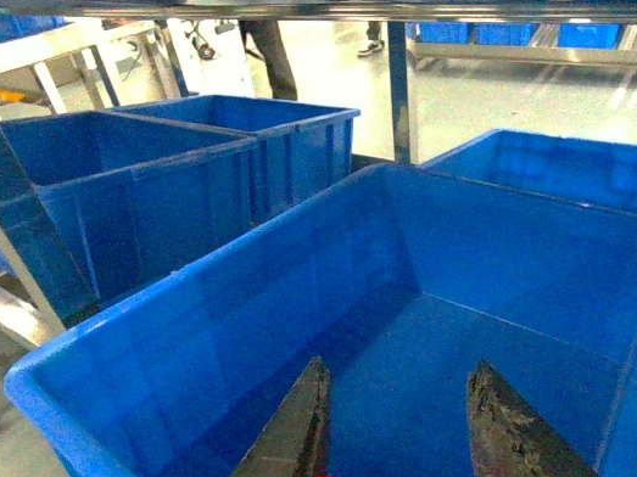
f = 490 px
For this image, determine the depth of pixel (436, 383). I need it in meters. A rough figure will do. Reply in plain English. 0.49 meters from the camera.
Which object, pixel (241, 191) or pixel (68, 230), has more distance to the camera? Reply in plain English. The more distant is pixel (241, 191).
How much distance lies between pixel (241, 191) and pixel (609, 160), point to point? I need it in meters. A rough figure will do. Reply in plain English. I'd say 0.64 meters.
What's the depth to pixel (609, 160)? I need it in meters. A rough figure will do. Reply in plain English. Estimated at 0.82 meters.
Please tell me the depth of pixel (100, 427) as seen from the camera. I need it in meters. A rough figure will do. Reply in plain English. Looks like 0.34 meters.
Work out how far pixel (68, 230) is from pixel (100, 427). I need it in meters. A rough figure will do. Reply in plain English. About 0.33 meters apart.
